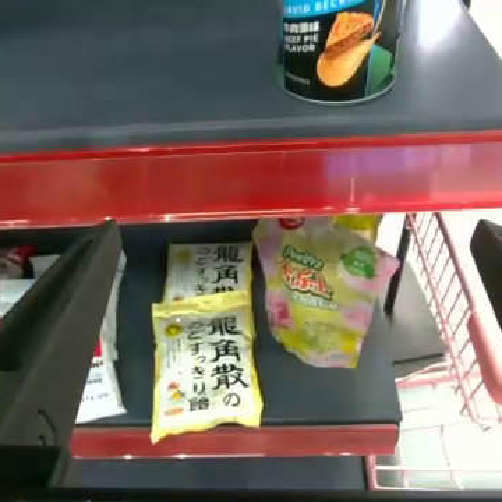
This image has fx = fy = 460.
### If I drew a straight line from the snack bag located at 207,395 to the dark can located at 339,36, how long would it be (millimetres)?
462 millimetres

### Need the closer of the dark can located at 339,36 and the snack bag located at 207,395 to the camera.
the dark can

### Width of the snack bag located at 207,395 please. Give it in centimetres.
13 centimetres

